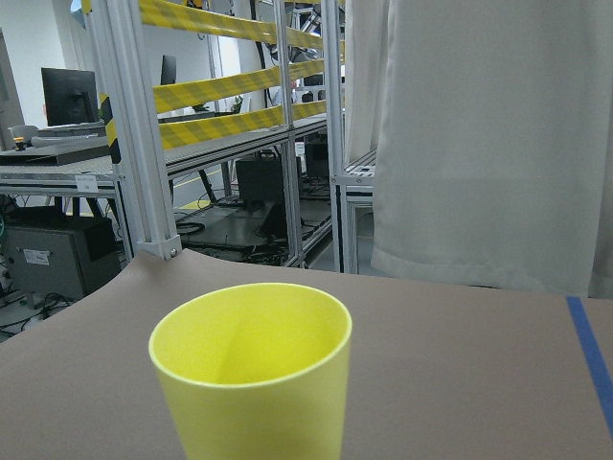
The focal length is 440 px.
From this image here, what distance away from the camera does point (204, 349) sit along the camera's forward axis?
7.65 inches

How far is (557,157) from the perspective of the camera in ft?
2.620

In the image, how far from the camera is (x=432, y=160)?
35.62 inches

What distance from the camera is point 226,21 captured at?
66.40 inches

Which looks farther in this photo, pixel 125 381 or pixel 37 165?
pixel 37 165

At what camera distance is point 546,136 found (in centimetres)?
80.4

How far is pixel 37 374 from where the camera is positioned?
1.044 ft

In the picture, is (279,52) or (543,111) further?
(279,52)

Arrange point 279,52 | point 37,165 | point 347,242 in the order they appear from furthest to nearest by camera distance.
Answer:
1. point 279,52
2. point 37,165
3. point 347,242

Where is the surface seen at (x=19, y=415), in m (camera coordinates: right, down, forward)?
(-0.180, 0.115, 0.277)

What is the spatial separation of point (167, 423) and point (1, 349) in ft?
0.615

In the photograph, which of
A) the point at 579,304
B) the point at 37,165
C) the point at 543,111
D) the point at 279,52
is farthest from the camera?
the point at 279,52

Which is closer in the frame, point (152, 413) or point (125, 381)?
point (152, 413)

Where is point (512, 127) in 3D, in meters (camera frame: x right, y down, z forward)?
(0.387, -0.195, 0.835)

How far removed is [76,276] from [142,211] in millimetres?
1549

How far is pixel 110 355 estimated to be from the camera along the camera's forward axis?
33.5 centimetres

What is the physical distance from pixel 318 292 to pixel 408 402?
0.121m

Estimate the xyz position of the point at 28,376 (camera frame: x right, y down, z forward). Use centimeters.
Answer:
(-19.9, 10.3, 31.7)

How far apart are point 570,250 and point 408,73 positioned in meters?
0.453

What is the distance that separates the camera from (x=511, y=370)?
28.5cm

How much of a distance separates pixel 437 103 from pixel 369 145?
39.2 centimetres

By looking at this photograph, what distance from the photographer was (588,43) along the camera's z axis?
0.717m

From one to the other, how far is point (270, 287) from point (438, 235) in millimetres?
803
